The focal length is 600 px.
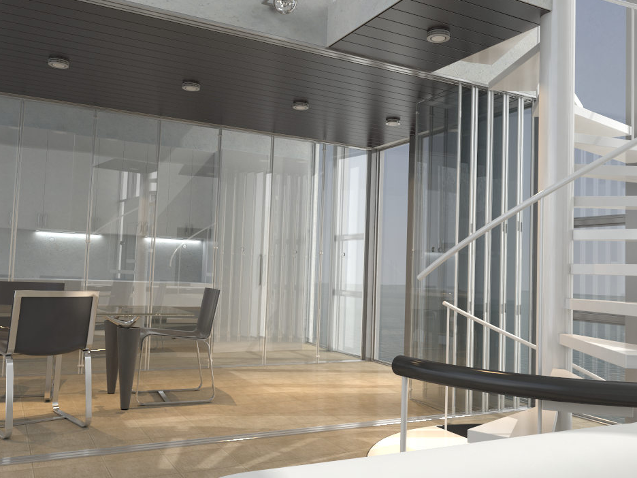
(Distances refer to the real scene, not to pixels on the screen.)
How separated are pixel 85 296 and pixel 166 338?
2.51 meters

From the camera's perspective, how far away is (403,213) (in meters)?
7.23

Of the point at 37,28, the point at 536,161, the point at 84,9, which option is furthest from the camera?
the point at 536,161

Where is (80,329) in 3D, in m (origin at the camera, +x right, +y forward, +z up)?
(-1.60, 4.06, -0.61)

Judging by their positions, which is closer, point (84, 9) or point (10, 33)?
point (84, 9)

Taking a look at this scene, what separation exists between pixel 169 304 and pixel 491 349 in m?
3.36

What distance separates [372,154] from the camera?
25.3 feet

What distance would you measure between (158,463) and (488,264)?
3.00 metres

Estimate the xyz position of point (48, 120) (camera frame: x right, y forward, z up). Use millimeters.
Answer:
(-2673, 5964, 1177)

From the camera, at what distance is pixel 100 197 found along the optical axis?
614 centimetres

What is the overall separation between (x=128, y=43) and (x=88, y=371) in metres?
2.33

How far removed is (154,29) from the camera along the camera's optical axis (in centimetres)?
407

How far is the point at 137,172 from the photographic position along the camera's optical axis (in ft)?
20.9

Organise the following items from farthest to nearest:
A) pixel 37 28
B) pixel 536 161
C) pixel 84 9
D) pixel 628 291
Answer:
pixel 536 161, pixel 628 291, pixel 37 28, pixel 84 9

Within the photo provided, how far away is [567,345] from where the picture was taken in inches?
130

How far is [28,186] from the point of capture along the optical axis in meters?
5.88

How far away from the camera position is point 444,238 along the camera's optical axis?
4997mm

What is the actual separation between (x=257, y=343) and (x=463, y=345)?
9.16ft

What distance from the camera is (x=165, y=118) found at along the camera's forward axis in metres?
6.48

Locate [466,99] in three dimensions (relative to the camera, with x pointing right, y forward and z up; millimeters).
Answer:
(1236, 5030, 1163)

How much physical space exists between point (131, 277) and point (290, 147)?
238cm

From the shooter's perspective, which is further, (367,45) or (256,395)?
(256,395)

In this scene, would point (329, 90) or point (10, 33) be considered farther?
point (329, 90)
